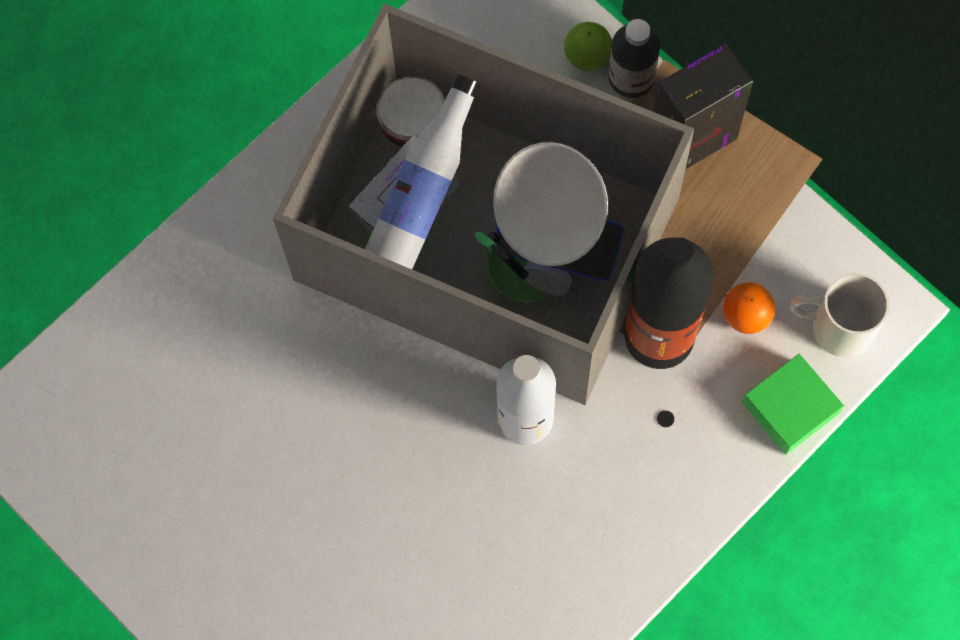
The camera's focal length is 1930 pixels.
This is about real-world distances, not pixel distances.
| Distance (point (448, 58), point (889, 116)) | 2.7 feet |
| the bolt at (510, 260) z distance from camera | 7.5 feet |
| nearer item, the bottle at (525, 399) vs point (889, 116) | the bottle at (525, 399) |
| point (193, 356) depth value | 7.9 feet |
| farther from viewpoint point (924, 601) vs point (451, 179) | point (924, 601) |
